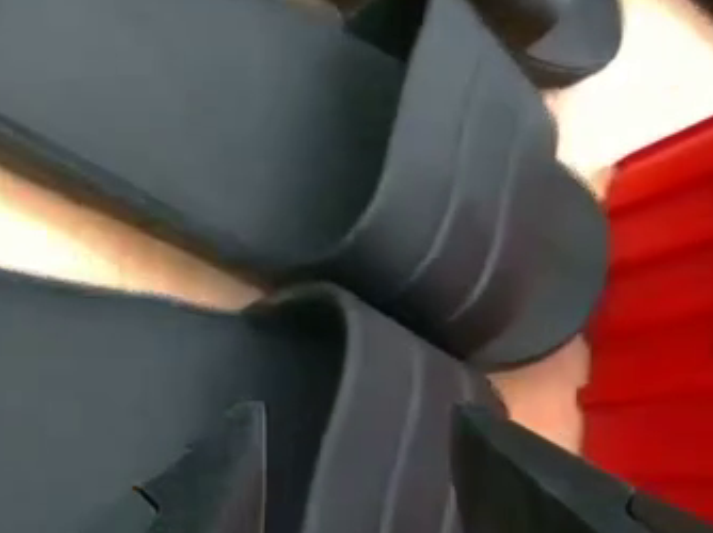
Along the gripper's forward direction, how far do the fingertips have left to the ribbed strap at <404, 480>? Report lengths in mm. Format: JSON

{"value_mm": 46}

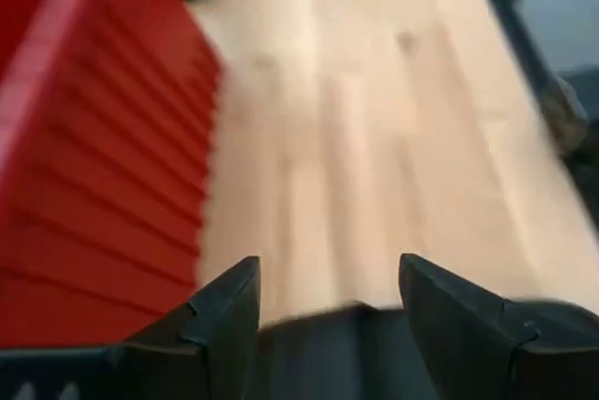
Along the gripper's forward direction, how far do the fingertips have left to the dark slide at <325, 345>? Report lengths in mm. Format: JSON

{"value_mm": 95}

